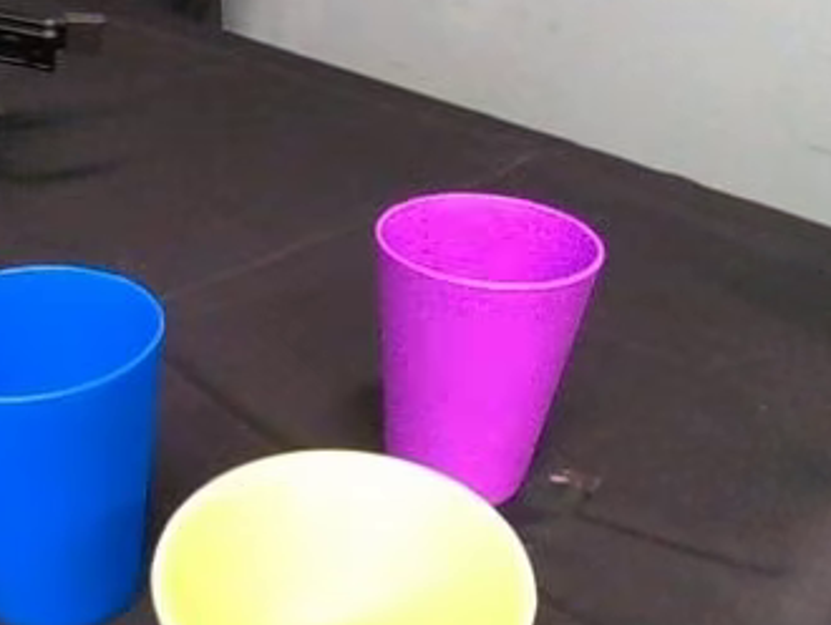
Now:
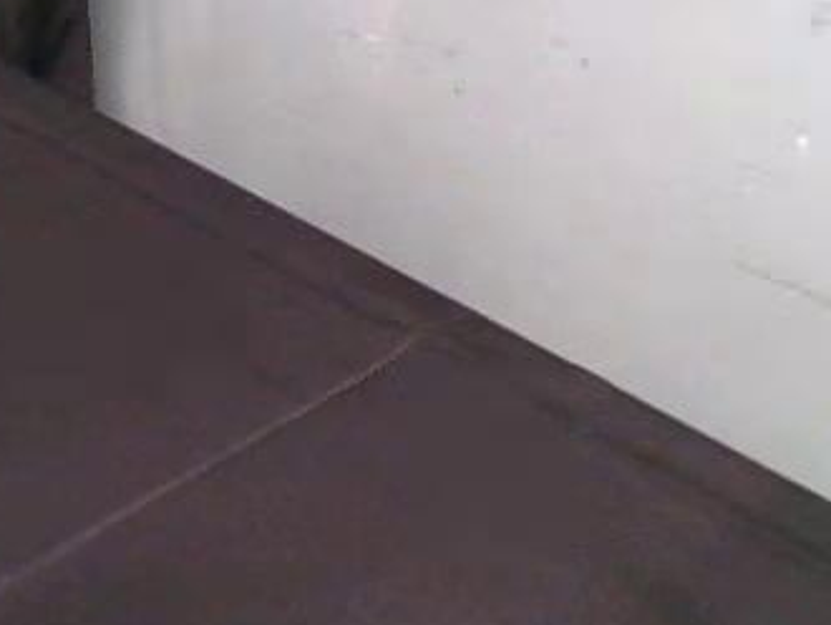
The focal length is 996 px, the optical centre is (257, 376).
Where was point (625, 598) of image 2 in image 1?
[710, 289]
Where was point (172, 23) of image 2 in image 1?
[290, 1]
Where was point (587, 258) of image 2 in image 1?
[673, 162]
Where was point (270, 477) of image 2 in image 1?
hidden
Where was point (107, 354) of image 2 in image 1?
[280, 164]
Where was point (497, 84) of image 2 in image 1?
[587, 15]
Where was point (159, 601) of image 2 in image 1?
[345, 282]
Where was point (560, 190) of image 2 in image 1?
[646, 103]
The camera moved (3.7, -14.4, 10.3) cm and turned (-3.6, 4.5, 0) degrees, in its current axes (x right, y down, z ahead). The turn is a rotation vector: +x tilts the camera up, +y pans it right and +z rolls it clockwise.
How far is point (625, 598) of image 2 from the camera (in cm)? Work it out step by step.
In image 1: (710, 289)
Lens distortion: small
Corrected for the turn = (710, 289) rotated by (3.6, -4.5, 0) degrees = (622, 229)
Disparity in y = 229 - 598 = -369 px
Pixels from centre = 229 - 376 = -147 px
Depth = (focal length * move down - pixels from centre * move ahead) / disparity = (996 * (-14.4) - (-147) * 10.3) / (-369) = (-14342.4 - (-1514.1)) / (-369) = -12828.3 / (-369) = 34.8 cm
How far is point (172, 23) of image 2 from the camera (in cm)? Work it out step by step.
In image 1: (290, 1)
Lens distortion: small
Corrected for the turn = (290, 1) rotated by (3.6, -4.5, 0) degrees = (212, -73)
Disparity in y = -73 - 23 = -96 px
Pixels from centre = -73 - 376 = -449 px
Depth = (focal length * move down - pixels from centre * move ahead) / disparity = (996 * (-14.4) - (-449) * 10.3) / (-96) = (-14342.4 - (-4624.7)) / (-96) = -9717.7 / (-96) = 101.2 cm
